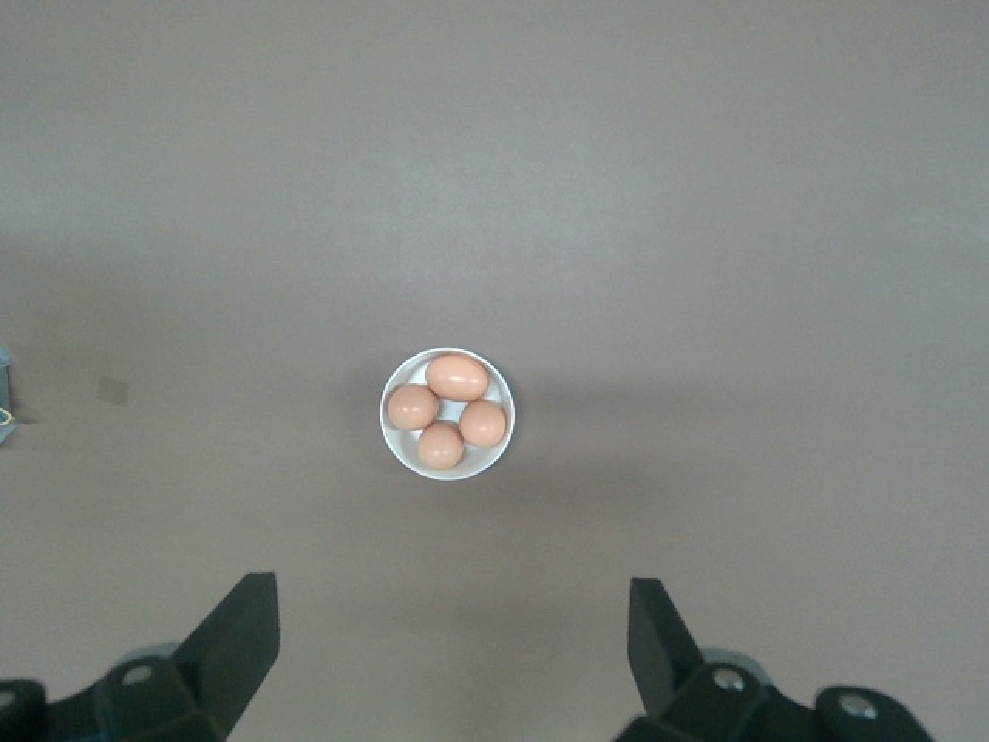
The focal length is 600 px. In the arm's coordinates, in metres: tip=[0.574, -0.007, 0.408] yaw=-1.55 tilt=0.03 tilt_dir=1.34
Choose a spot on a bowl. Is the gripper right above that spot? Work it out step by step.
Bowl: pixel (447, 413)
Where the gripper would land: (493, 391)
Gap right in the image ~ -0.044 m
Gap up in the image ~ -0.022 m
Image right, in the arm's axes = (cos(yaw), sin(yaw)) = (cos(-1.55), sin(-1.55)) = (0.021, -1.000)
Image up, in the arm's axes = (-sin(yaw), cos(yaw)) = (1.000, 0.021)
Move = gap right * image right + gap up * image up = -0.044 * (0.021, -1.000) + (-0.022) * (1.000, 0.021) = (-0.023, 0.044) m
Goal = tip + move = (0.574, -0.007) + (-0.023, 0.044) = (0.551, 0.037) m
Length of the move = sqrt((-0.023)**2 + 0.044**2) = 0.050 m
Lined up (within 0.02 m)? 0.050 >= 0.02, so no
